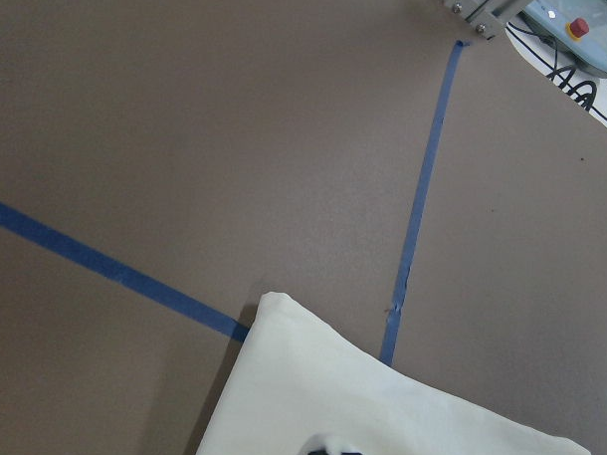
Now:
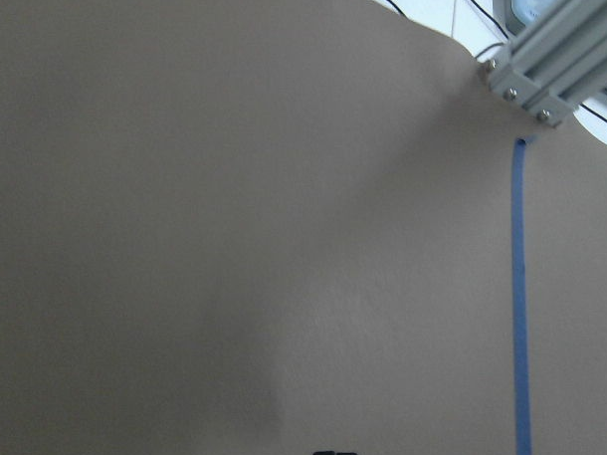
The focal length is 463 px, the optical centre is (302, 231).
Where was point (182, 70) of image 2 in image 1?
out of view
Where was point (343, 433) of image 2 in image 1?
[301, 170]
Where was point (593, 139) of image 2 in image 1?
[519, 57]
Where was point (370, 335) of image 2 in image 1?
[326, 126]
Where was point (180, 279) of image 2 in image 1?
[210, 59]
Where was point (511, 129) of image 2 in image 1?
[454, 34]
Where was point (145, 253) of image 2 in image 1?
[190, 39]
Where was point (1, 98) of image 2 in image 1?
out of view
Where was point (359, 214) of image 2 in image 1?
[330, 57]
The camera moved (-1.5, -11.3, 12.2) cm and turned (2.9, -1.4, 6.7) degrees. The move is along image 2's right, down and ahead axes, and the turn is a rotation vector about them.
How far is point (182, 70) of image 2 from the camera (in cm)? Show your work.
Match in image 1: out of view, so can't triangulate
Estimated depth ≈ 24.3 cm
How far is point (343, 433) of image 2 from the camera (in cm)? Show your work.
Match in image 1: (301, 170)
Lens distortion: small
Corrected for the turn = (301, 170) rotated by (-2.9, 1.4, -6.7) degrees = (307, 194)
Disparity in y = 194 − 433 = -239 px
Pixels from centre = 194 − 231 = -37 px
Depth = (focal length × move down − pixels from centre × move ahead) / disparity = (463 × (-11.3) − (-37) × 12.2) / (-239) = (-5231.9 − (-451.4)) / (-239) = -4780.5 / (-239) = 20.0 cm
